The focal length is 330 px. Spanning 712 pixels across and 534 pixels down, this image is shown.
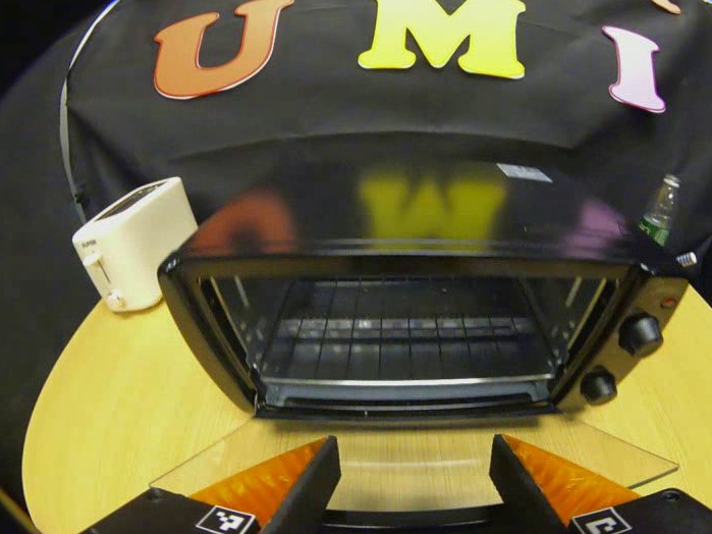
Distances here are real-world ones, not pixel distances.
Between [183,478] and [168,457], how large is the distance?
0.103 ft

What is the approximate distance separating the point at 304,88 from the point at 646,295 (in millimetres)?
619

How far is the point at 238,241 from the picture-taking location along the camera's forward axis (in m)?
0.163

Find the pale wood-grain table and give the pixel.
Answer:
(112, 407)

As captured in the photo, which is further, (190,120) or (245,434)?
(190,120)

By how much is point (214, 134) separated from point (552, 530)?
2.379ft

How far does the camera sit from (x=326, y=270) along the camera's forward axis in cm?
14.5

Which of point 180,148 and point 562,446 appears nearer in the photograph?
point 562,446

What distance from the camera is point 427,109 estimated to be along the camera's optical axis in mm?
528

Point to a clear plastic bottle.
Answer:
(660, 211)

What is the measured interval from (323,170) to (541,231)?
188mm

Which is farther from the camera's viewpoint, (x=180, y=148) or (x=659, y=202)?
(x=180, y=148)

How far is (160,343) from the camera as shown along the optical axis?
35.9 cm

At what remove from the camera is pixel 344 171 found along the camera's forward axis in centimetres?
26.1

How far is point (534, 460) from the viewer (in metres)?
0.093

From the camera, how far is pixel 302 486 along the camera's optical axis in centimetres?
9.1

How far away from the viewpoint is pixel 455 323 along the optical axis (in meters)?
0.284

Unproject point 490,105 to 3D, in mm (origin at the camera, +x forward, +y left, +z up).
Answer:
(507, -226, 357)

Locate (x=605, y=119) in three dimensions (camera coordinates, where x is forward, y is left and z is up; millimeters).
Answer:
(456, -470, 377)
